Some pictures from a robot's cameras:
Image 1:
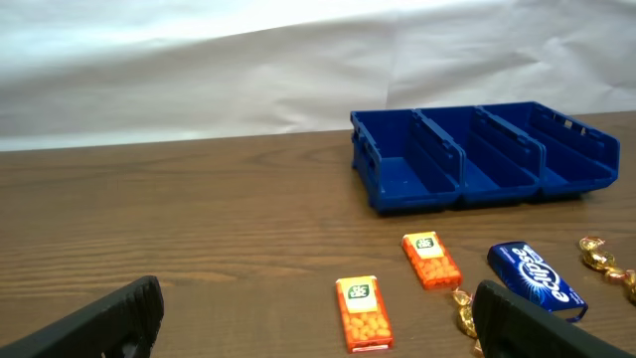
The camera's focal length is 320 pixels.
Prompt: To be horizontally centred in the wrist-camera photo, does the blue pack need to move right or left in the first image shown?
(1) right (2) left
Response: (2) left

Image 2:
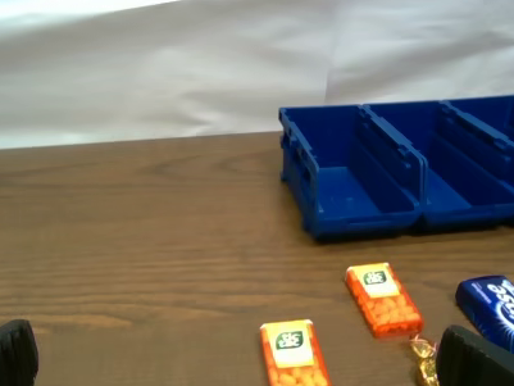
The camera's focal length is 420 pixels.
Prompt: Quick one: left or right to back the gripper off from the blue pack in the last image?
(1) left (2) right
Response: (1) left

